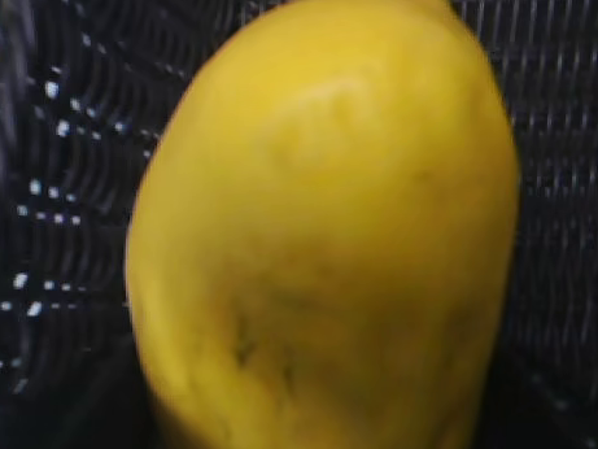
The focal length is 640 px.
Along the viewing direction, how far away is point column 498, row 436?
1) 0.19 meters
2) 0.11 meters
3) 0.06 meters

2) 0.11 meters

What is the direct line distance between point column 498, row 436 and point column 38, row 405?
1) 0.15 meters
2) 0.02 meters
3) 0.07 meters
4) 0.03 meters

3) 0.07 meters

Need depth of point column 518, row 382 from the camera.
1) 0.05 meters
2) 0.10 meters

2) 0.10 meters

